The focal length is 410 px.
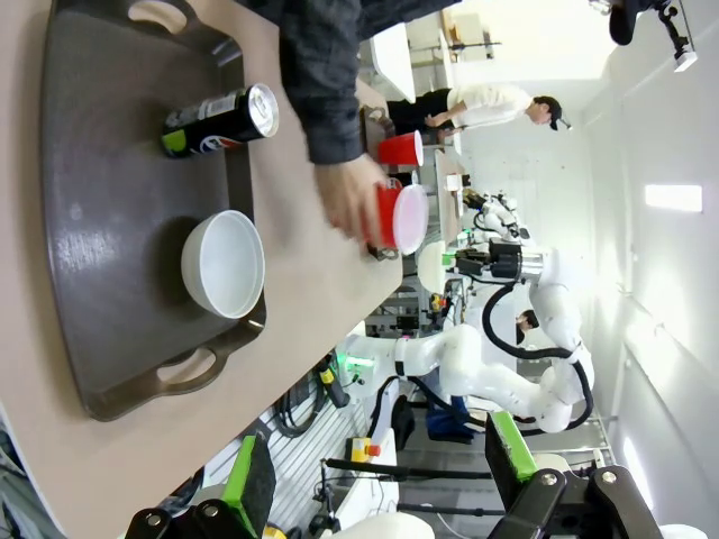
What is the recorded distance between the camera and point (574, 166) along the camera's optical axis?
15.450 feet

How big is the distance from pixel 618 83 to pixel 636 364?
284.8cm

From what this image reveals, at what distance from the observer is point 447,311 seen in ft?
10.185

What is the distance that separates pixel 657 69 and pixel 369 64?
2.872m

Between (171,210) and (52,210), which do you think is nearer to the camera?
(52,210)

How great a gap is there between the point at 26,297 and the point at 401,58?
1639mm

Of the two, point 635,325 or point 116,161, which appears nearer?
point 116,161

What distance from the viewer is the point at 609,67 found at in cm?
338.9

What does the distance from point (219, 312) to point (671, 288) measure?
3.475 metres

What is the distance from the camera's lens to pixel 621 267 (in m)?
3.654

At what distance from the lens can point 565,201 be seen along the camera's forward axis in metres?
4.848

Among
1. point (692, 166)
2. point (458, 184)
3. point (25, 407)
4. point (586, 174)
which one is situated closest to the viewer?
point (25, 407)

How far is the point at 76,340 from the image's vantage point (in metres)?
0.296

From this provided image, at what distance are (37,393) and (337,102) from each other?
463mm

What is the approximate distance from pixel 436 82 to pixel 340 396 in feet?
13.946

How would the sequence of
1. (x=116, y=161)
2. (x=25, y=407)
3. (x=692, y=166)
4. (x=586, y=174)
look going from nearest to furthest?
(x=25, y=407), (x=116, y=161), (x=692, y=166), (x=586, y=174)

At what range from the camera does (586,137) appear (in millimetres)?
4516

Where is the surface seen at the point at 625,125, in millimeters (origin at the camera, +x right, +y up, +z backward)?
(2780, 1553, -3269)

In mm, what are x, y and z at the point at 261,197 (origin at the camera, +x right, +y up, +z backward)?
(-133, 121, -588)

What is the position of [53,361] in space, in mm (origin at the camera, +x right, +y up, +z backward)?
(-248, -69, -271)

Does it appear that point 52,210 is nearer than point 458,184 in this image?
Yes

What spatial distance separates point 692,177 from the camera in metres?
2.143

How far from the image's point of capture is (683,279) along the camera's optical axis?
2.368 meters
